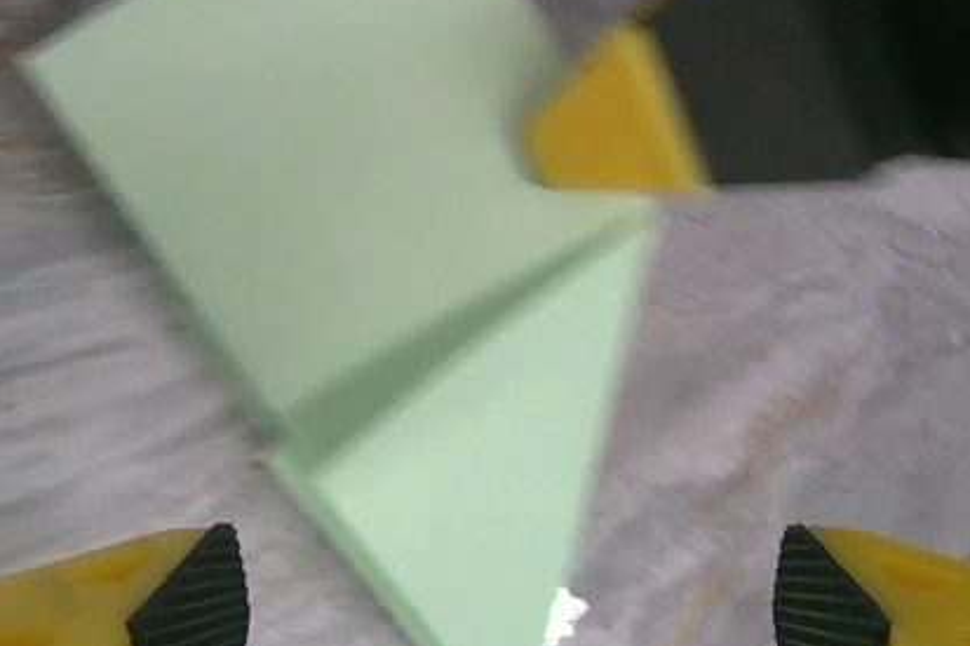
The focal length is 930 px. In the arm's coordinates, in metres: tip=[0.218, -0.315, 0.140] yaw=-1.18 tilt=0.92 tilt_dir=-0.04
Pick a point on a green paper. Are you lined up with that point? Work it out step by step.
Green paper: at (294, 106)
Spot straight below the gripper: (226, 579)
Error right in the picture ≈ -0.006 m (measured in the arm's xy plane; from this camera angle, the point appears right of the landing spot)
Error up in the picture ≈ 0.091 m
Picture right, in the arm's axes = (cos(yaw), sin(yaw)) = (cos(-1.18), sin(-1.18)) = (0.381, -0.925)
Picture up, in the arm's axes = (-sin(yaw), cos(yaw)) = (0.925, 0.381)
Move = error right × picture right + error up × picture up = -0.006 × (0.381, -0.925) + 0.091 × (0.925, 0.381) = (0.082, 0.040) m
Goal = tip + move = (0.218, -0.315) + (0.082, 0.040) = (0.300, -0.275) m
Length of the move = √(0.082² + 0.040²) = 0.091 m
Lined up (within 0.02 m)? 0.091 ≥ 0.02, so no
